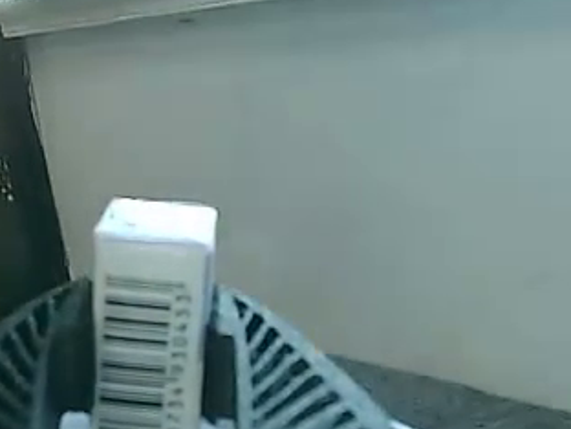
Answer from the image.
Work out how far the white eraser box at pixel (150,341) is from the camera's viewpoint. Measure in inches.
about 4.7 inches
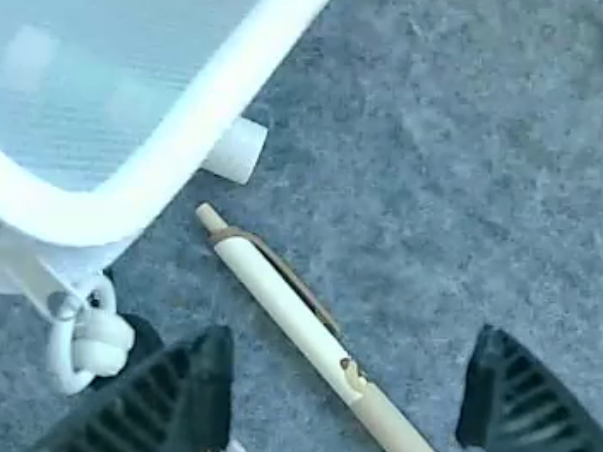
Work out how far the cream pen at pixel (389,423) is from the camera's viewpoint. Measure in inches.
about 9.2 inches
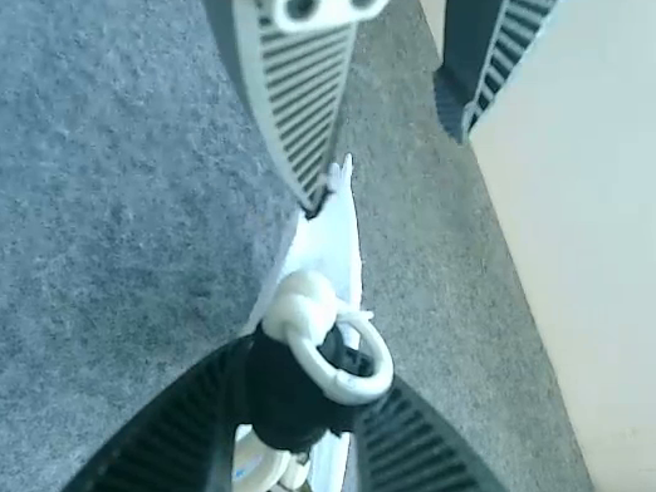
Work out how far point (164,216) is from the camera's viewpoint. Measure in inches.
about 12.4 inches
